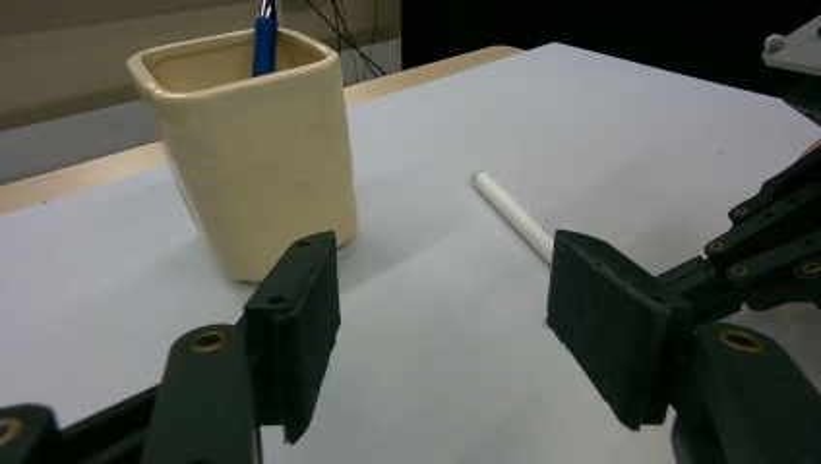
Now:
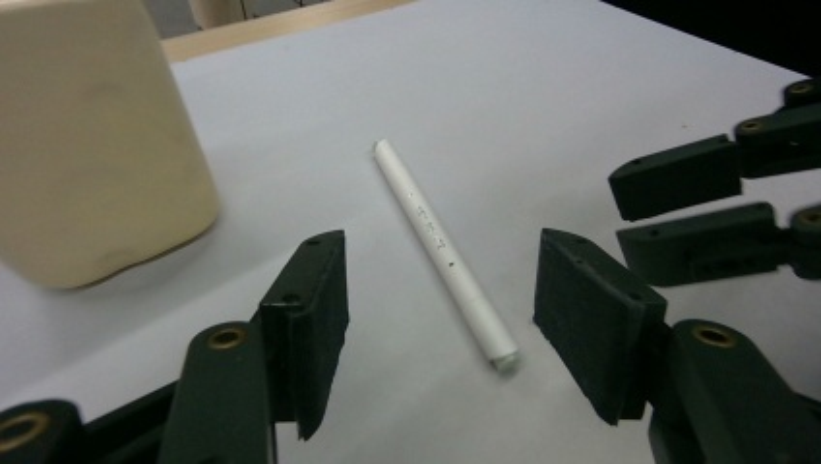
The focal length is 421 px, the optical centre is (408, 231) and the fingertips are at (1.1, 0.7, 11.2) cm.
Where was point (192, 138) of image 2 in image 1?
[350, 166]
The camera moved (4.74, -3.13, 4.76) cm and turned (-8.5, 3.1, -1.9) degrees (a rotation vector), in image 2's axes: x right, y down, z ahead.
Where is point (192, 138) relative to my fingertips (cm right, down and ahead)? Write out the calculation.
In image 1: (350, 166)
Lens distortion: small
Corrected for the turn = (350, 166) rotated by (8.5, -3.1, 1.9) degrees = (327, 97)
Parallax in x = 327 − 192 = 135 px
Pixels from centre = 327 − 408 = -81 px
Depth = (focal length × move right − pixels from centre × move ahead) ÷ parallax = (421 × 4.74 − (-81) × 4.76) ÷ 135 = (1995.54 − (-385.56)) ÷ 135 = 2381.1 ÷ 135 = 17.6 cm
Right of the camera = (x − centre x) × depth ÷ focal length = (192 − 408) × 17.6 ÷ 421 = -9.0 cm
Down from the camera = (y − centre y) × depth ÷ focal length = (138 − 231) × 17.6 ÷ 421 = -3.9 cm
From the fingertips = (right, down, depth) − fingertips = (-9.0, -3.9, 17.6) − (1.1, 0.7, 11.2) = (-10.1, -4.6, 6.4) cm
Between the fingers? no
